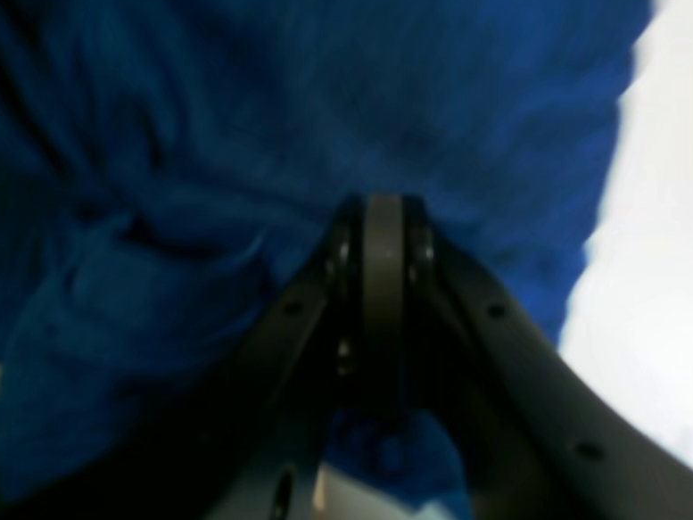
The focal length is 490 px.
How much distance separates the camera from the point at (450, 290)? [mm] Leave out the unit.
86
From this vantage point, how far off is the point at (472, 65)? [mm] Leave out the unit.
134
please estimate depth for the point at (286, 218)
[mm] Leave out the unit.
160
